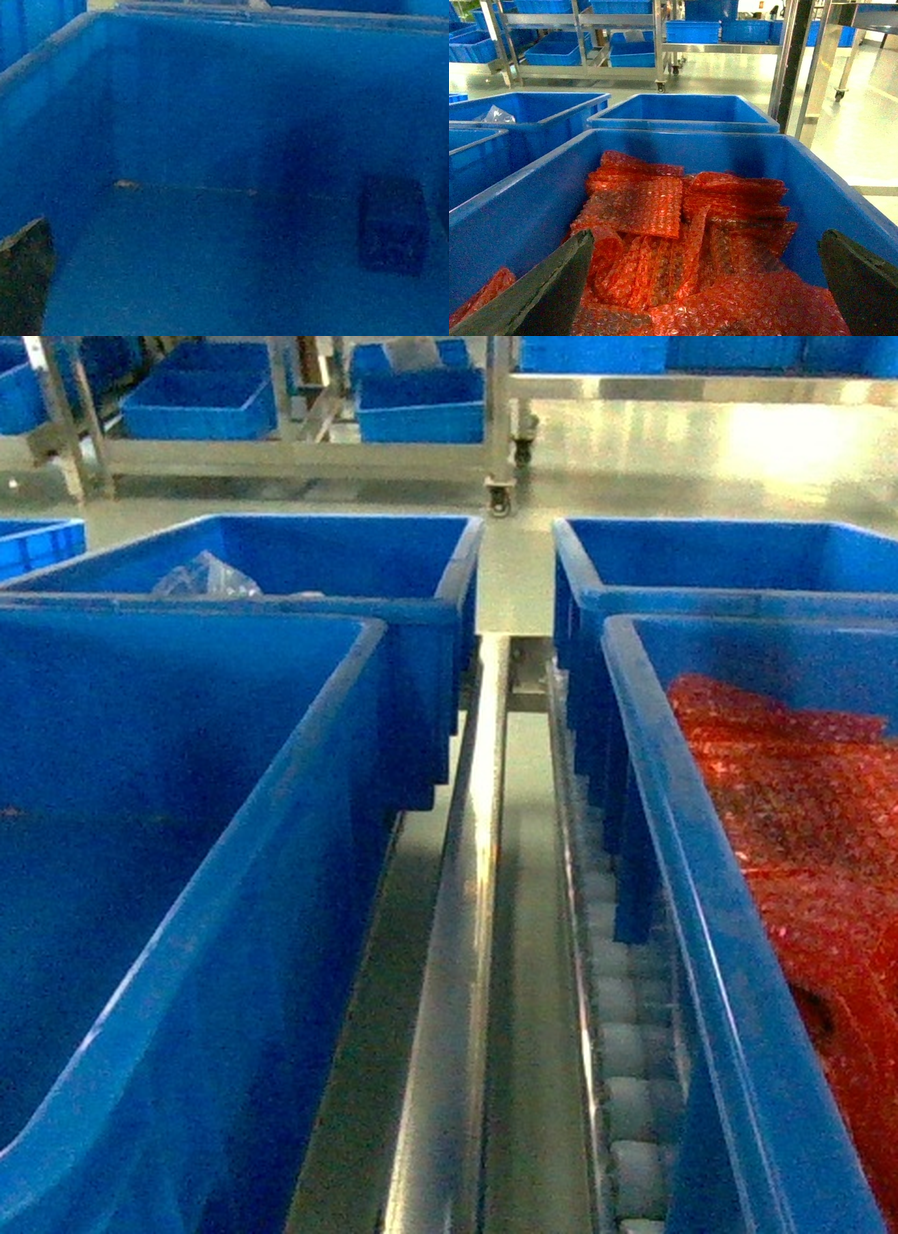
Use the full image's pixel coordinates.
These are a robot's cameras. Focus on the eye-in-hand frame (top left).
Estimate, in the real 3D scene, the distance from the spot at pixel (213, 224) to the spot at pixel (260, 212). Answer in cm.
4.2
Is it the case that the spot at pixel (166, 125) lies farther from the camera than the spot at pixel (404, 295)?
Yep.
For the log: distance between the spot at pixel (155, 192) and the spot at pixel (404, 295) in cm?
22.8
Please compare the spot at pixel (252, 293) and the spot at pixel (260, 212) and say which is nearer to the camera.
spot at pixel (252, 293)
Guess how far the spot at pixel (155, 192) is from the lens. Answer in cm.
54.3
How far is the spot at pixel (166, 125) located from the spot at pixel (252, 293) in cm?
17.4
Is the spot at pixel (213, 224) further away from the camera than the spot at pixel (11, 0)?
Nope.
